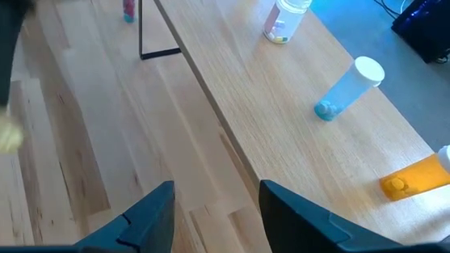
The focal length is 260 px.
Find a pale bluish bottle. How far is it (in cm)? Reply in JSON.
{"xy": [364, 76], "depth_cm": 20.8}
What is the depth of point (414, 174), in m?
0.209
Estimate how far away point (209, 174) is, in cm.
36.5
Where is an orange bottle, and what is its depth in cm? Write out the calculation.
Pixel: (426, 174)
Endpoints: (413, 164), (427, 190)
Size in the image = sqrt((427 - 413)^2 + (190 - 164)^2) = 30 px
Physical size: about 2.3 cm
Depth = focal length * physical size / size in the image = 260 * 2.3 / 30 = 19.9 cm
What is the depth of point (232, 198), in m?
0.356
